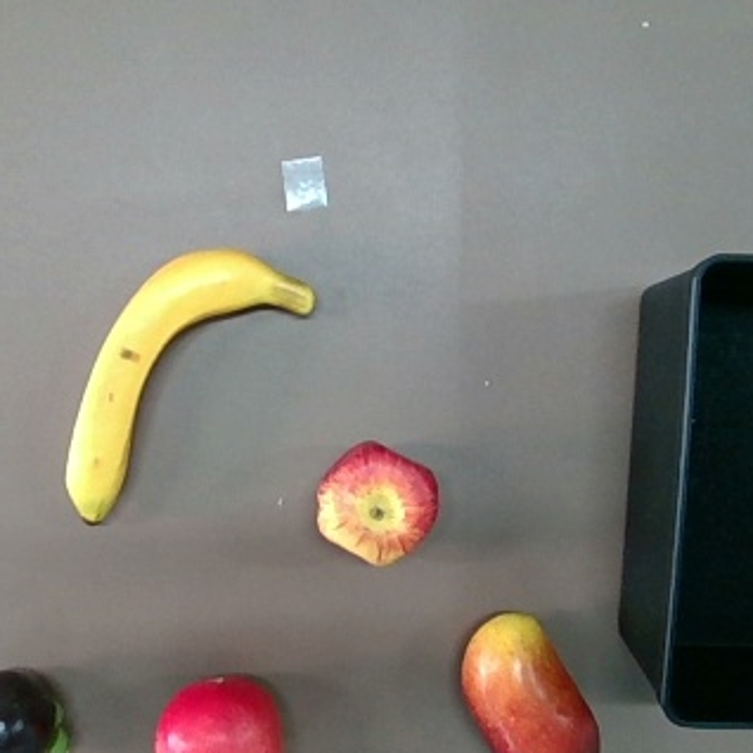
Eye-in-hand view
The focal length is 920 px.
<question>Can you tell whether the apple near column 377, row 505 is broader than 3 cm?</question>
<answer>Yes.</answer>
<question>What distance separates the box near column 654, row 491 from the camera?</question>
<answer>About 49.7 cm.</answer>
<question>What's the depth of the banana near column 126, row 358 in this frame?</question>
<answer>About 52.0 cm.</answer>
